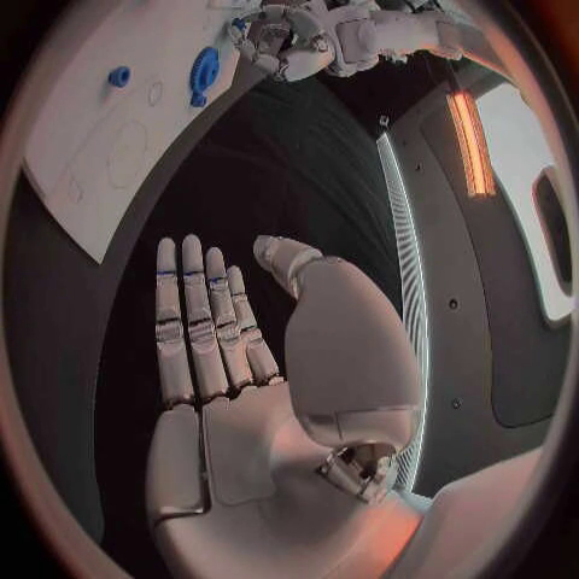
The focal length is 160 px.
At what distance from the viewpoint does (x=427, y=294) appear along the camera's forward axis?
127.1 centimetres

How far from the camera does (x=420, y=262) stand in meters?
1.389

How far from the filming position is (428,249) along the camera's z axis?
51.16 inches

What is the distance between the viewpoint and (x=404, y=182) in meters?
1.630

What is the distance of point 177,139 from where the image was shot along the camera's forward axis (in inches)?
7.17

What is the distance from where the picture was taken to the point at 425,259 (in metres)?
1.335

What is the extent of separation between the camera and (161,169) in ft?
0.583

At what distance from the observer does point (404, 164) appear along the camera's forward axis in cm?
162.3

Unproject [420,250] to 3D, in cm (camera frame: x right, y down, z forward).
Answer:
(146.4, -33.1, 139.7)

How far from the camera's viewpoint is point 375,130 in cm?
199.9
